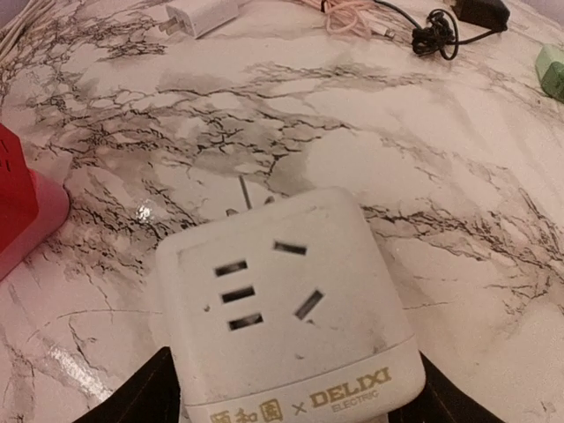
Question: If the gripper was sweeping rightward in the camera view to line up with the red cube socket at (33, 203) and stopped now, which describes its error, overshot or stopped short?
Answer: Overshot

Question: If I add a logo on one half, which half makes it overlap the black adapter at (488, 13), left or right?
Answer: Right

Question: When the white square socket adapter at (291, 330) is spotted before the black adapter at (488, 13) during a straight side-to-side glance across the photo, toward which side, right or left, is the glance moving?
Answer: Right

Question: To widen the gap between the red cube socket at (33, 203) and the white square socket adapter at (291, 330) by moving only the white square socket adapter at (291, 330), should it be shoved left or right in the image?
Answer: Right

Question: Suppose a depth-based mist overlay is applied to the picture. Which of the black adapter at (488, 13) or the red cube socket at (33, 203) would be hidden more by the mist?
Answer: The black adapter

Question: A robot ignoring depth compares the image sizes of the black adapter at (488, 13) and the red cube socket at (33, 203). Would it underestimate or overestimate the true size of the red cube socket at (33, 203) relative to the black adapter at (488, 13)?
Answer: Overestimate

